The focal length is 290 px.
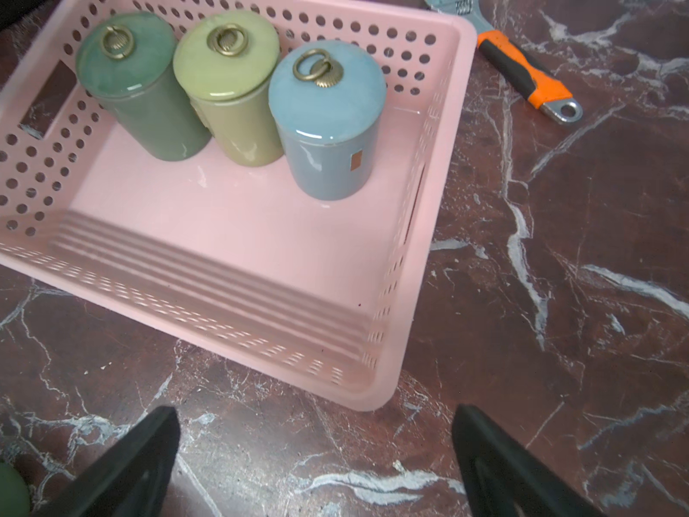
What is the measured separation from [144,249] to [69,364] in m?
0.11

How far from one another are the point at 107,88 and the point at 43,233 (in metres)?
0.15

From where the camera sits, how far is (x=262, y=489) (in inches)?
8.38

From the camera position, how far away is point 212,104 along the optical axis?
0.20 meters

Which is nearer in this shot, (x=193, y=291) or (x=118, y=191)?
(x=193, y=291)

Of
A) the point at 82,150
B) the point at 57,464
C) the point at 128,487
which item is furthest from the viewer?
the point at 82,150

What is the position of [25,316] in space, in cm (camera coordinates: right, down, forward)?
(-29.7, 5.0, 23.8)

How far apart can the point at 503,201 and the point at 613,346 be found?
0.13 m

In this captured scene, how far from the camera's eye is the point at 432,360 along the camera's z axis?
239 mm

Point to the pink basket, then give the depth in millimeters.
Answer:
[242, 233], 259 millimeters

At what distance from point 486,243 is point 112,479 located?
0.894 ft

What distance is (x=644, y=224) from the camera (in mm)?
270

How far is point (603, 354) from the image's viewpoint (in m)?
0.24

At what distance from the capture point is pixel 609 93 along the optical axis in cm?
30.3

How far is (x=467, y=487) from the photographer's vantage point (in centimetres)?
9.2

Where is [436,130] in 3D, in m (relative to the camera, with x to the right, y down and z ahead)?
(0.060, -0.080, 0.203)

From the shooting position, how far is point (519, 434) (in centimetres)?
22.8

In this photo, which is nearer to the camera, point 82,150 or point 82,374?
point 82,374
